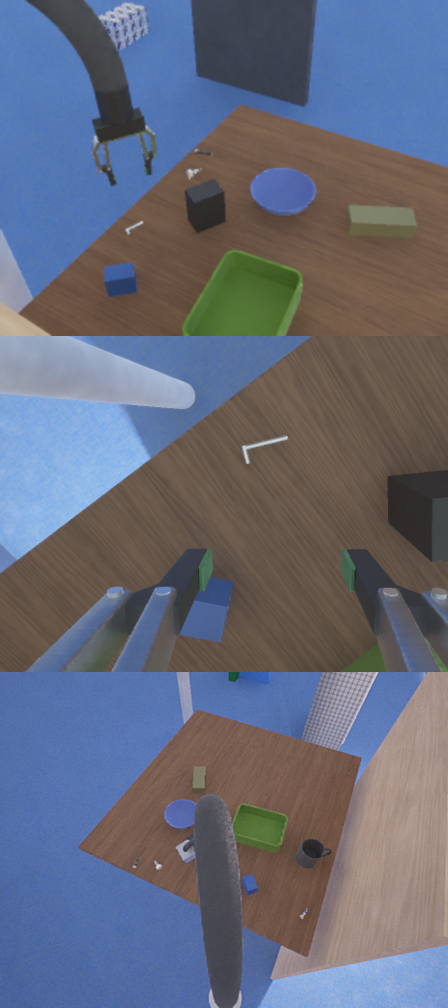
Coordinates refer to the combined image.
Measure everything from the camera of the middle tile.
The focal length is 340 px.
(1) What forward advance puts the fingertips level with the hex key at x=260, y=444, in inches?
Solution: 6.2
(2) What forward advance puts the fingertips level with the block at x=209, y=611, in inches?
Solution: 4.4
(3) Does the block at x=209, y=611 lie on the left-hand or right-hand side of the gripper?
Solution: left
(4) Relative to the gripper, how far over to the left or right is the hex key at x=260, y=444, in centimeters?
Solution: 1.4 left
